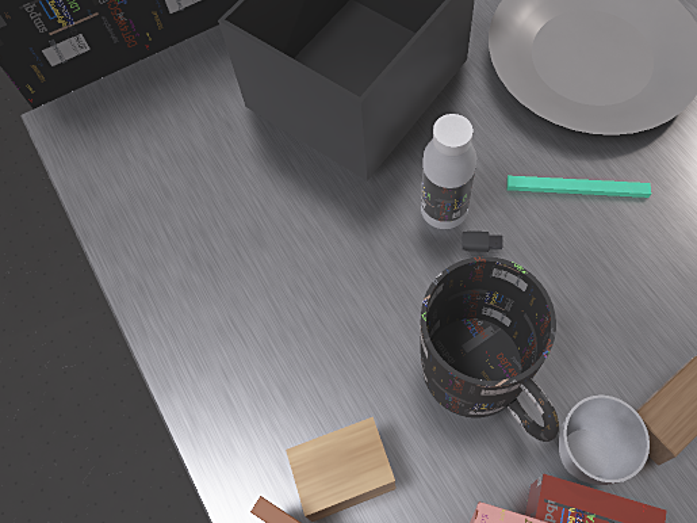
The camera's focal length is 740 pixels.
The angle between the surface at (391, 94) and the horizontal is 90°.
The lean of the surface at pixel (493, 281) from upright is 1°.
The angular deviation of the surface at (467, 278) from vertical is 1°.
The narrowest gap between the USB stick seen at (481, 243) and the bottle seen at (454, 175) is 0.4 inches.
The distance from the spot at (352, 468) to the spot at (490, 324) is 6.6 inches.
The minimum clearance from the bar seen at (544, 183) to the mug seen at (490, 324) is 5.0 inches.
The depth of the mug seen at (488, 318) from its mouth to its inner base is 4.4 inches.
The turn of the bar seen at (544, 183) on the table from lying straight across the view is 5°.
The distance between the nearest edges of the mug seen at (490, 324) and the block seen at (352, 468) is 2.0 inches.
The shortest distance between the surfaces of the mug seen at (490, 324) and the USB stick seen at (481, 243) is 2.3 inches.
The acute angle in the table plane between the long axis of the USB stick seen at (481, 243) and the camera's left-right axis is 4°.
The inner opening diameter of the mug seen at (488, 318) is 3.3 inches.
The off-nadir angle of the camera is 24°.
